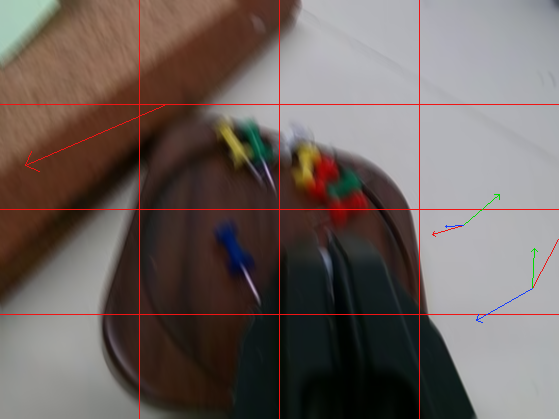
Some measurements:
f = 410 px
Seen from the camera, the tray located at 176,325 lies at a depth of 10.3 centimetres.
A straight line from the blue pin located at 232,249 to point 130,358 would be 4.0 centimetres long.
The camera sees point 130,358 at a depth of 9.5 centimetres.
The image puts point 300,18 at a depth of 21.9 centimetres.
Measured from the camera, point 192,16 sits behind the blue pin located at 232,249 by 4.7 centimetres.
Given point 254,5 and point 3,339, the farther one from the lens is point 254,5.
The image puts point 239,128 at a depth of 14.4 centimetres.
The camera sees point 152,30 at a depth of 15.3 centimetres.
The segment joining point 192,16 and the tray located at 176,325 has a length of 12.6 centimetres.
